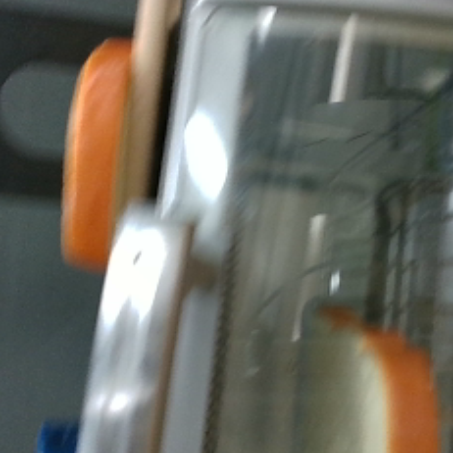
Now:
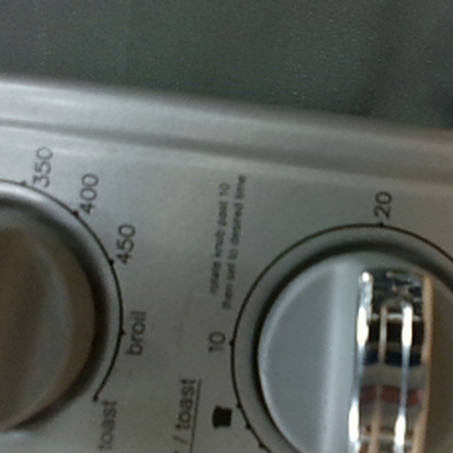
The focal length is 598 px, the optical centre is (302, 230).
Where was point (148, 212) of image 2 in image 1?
out of view
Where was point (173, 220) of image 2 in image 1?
out of view
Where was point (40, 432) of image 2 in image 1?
out of view
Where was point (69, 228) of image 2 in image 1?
out of view
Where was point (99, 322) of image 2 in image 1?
out of view
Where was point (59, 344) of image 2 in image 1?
out of view
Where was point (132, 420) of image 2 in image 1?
out of view
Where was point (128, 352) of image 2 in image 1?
out of view
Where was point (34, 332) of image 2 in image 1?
out of view
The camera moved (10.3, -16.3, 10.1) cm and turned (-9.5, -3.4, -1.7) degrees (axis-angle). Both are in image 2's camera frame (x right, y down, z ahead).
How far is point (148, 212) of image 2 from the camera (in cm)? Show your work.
In image 1: out of view, so can't triangulate
Depth by eye ≈ 9.6 cm
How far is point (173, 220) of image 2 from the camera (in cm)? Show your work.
In image 1: out of view, so can't triangulate
Depth by eye ≈ 9.6 cm
